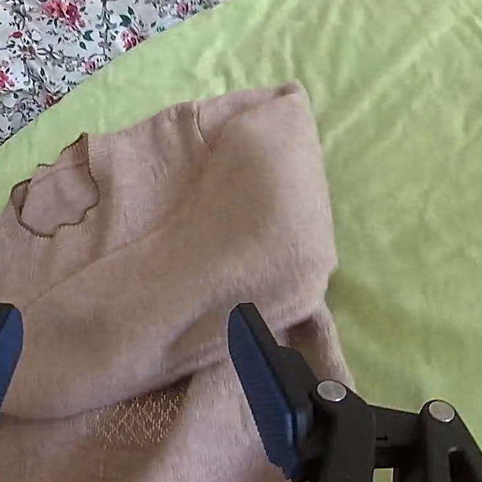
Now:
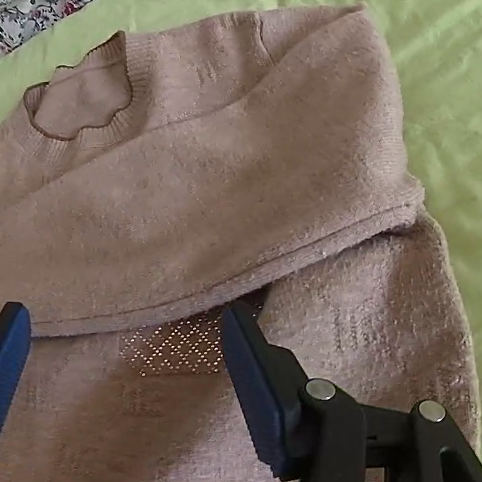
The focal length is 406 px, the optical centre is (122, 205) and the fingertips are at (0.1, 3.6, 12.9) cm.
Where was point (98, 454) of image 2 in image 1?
out of view
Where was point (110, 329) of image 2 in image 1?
[81, 409]
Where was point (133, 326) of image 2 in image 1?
[99, 405]
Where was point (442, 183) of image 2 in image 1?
[364, 266]
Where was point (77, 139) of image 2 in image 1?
[57, 236]
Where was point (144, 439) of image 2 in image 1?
out of view
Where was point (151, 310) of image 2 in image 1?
[112, 391]
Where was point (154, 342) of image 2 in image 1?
[114, 419]
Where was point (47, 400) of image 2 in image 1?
[35, 468]
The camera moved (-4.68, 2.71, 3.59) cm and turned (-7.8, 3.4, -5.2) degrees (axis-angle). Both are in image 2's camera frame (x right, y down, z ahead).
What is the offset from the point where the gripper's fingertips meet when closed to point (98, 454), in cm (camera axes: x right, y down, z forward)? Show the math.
In image 1: out of view, so can't triangulate
Estimated depth ≈ 18.2 cm
Right of the camera ≈ -1.3 cm
Down from the camera ≈ 12.9 cm
From the fingertips = (right, down, depth) - fingertips = (-1.3, 12.9, 18.2) - (0.1, 3.6, 12.9) = (-1.4, 9.3, 5.3) cm
Between the fingers? no
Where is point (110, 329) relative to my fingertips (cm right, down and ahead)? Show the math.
In image 1: (81, 409)
Lens distortion: too large to triangulate
Estimated depth ≈ 21.7 cm
Right of the camera ≈ -0.6 cm
Down from the camera ≈ 6.9 cm
From the fingertips = (right, down, depth) - fingertips = (-0.6, 6.9, 21.7) - (0.1, 3.6, 12.9) = (-0.7, 3.3, 8.8) cm
Between the fingers? no
